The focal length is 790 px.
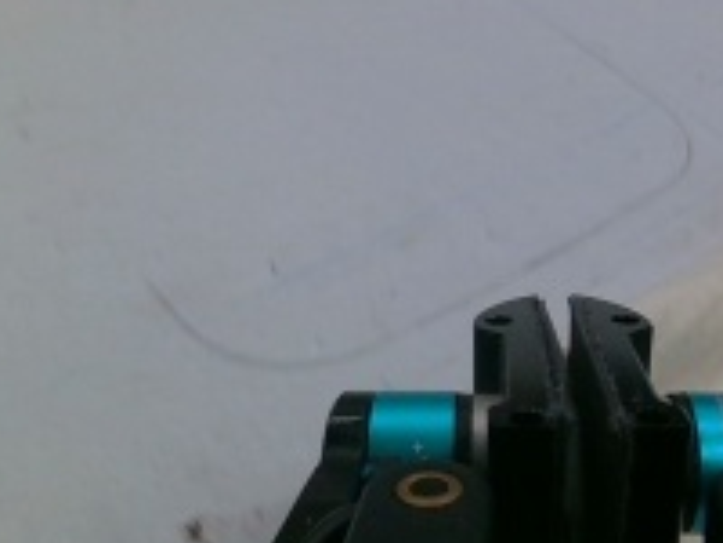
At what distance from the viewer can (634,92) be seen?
0.221 meters

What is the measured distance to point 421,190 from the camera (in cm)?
18.8

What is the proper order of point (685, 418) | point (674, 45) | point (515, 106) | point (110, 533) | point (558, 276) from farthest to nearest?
point (674, 45)
point (515, 106)
point (558, 276)
point (110, 533)
point (685, 418)

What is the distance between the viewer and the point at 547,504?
0.251 feet

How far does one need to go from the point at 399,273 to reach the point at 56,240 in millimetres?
71

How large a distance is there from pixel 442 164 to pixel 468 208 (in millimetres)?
16

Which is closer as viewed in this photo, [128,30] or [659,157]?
[659,157]

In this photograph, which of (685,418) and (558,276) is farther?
(558,276)

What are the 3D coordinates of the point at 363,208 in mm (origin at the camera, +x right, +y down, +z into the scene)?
(1, -14, 183)

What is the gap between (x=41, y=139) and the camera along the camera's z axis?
0.642ft

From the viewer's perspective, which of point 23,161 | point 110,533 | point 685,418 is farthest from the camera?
point 23,161

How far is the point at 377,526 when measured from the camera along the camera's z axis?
0.065 metres

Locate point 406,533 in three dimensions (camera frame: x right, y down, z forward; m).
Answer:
(0.004, 0.022, 0.064)

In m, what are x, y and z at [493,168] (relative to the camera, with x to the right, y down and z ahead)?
(0.033, -0.025, 0.195)

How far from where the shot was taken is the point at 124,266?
0.554ft

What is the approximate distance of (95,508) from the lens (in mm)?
131

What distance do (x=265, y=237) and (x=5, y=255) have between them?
51 mm

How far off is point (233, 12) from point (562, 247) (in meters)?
0.123

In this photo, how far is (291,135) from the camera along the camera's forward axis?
20.0 centimetres

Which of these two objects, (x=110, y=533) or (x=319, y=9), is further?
(x=319, y=9)

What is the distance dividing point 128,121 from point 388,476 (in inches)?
5.95

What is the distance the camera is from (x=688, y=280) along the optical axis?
170mm

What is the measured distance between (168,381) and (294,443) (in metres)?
0.027
